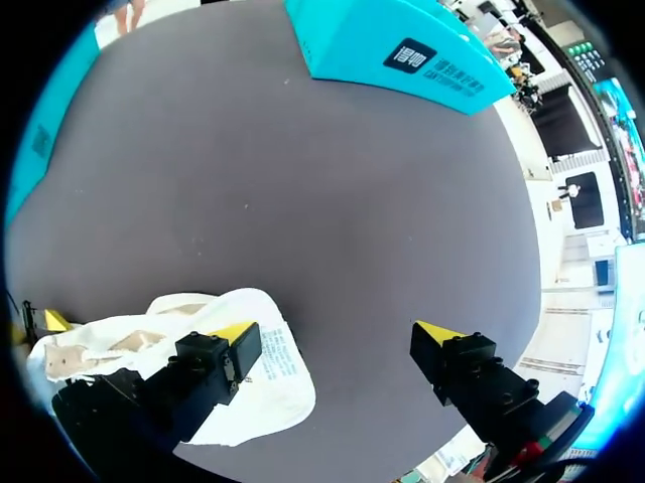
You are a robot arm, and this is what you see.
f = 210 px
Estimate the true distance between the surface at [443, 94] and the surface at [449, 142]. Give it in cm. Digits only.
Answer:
9
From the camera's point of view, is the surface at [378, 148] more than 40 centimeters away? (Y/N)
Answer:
N
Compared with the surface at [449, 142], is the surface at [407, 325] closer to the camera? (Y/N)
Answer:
Y
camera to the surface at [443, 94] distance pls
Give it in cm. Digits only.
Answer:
25
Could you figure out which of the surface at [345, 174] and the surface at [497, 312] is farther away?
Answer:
surface at [497, 312]
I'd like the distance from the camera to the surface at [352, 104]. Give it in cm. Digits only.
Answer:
21
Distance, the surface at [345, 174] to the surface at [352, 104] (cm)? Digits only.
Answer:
10
